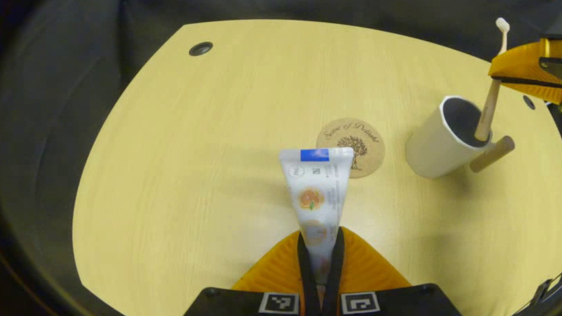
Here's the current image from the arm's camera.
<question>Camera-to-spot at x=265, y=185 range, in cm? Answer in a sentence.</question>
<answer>From the lens, the spot at x=265, y=185 is about 29 cm away.</answer>
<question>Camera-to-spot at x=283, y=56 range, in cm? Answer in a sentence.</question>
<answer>From the lens, the spot at x=283, y=56 is about 43 cm away.</answer>
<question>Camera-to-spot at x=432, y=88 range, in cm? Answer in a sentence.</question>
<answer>From the lens, the spot at x=432, y=88 is about 36 cm away.</answer>
